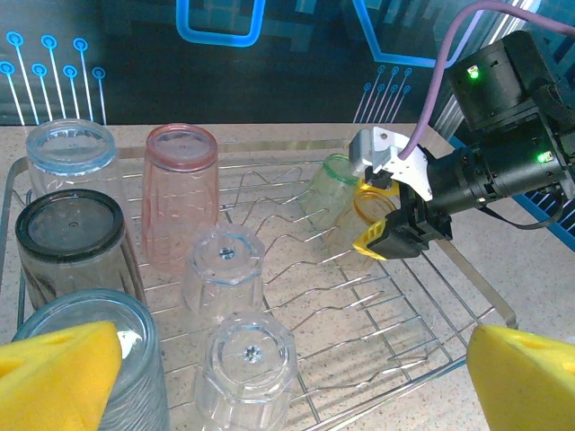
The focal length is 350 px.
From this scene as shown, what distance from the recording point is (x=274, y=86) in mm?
644

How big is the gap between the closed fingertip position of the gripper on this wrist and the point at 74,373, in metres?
0.051

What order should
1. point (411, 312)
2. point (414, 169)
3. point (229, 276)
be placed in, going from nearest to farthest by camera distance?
point (229, 276), point (414, 169), point (411, 312)

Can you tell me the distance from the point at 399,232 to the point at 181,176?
0.211 meters

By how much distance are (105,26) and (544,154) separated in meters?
0.540

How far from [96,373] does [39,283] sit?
0.543ft

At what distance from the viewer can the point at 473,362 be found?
0.299 ft

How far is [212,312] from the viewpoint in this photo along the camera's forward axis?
29.9 cm

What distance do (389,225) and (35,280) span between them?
0.960 ft

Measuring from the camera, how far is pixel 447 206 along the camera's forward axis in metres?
0.324

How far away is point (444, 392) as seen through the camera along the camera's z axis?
1.221 feet

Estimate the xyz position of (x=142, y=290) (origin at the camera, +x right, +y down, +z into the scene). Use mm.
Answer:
(-112, 58, 268)

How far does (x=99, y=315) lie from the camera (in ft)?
0.595

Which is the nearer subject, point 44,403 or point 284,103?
point 44,403

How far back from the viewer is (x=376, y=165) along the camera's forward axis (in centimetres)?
30.0

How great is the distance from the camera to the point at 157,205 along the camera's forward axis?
1.012 feet

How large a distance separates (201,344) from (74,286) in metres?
0.167

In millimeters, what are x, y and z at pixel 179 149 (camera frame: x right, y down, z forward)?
(-91, -55, 293)

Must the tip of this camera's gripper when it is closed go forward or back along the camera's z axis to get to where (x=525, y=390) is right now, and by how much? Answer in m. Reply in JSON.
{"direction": "back", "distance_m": 0.021}

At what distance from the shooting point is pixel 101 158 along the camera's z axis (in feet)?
0.892

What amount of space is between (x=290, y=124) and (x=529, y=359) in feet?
2.229

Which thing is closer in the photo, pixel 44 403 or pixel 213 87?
pixel 44 403

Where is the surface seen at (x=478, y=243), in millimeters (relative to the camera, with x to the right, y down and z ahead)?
(317, 48, 578)

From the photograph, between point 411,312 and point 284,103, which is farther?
point 284,103

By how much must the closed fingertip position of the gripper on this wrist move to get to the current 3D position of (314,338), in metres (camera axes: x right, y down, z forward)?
(0.028, 0.102, 0.290)

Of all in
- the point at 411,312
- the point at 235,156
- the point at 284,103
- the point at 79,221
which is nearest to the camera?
the point at 79,221

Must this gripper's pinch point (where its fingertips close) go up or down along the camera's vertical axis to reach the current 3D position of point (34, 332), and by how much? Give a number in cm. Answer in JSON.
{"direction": "down", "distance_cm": 2.3}
